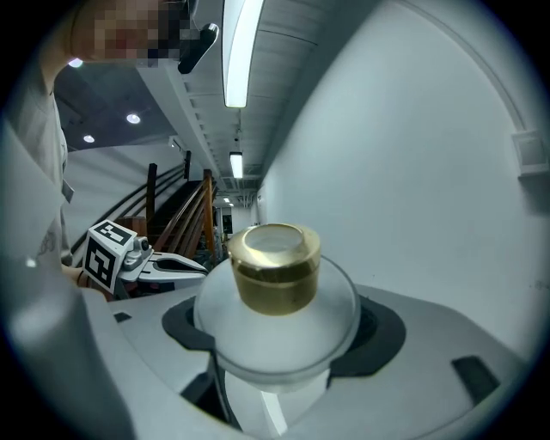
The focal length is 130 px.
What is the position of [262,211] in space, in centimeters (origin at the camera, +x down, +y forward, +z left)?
(-17.1, 325.1, 34.0)

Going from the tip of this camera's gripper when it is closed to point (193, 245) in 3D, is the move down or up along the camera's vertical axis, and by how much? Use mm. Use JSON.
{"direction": "down", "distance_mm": 380}

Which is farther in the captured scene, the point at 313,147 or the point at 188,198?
the point at 188,198

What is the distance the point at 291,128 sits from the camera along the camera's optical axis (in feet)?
3.912

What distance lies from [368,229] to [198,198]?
229.7 centimetres

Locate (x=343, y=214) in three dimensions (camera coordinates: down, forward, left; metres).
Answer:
(-0.022, 0.638, -0.353)

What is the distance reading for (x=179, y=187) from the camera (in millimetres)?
3733

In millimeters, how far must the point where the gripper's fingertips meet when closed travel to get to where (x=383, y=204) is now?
521

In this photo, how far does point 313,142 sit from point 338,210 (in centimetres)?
55.4

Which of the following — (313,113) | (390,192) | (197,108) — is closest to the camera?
(390,192)

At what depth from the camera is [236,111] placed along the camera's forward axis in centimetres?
129.8

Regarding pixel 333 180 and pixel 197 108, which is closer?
pixel 333 180

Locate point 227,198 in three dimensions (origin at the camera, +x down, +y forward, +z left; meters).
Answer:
(-0.735, 4.646, 1.816)

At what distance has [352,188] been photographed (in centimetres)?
56.1

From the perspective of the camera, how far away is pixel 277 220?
1997mm

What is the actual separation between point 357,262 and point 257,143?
2296 mm

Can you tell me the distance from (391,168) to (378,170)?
2.27 inches

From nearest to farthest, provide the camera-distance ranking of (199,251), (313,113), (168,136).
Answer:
(313,113) → (199,251) → (168,136)

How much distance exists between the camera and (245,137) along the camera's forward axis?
6.113ft

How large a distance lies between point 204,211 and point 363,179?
2750 millimetres

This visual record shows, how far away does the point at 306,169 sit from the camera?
1009 millimetres

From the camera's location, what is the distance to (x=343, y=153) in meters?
0.589

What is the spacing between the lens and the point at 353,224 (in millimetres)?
570

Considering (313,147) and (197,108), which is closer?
(313,147)

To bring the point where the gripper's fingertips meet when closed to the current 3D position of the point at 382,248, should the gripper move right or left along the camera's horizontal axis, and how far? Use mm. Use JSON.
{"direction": "right", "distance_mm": 419}

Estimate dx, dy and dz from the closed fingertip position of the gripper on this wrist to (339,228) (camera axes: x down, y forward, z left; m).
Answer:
(0.000, 0.573, -0.357)

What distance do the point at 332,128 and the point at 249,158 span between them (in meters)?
2.344
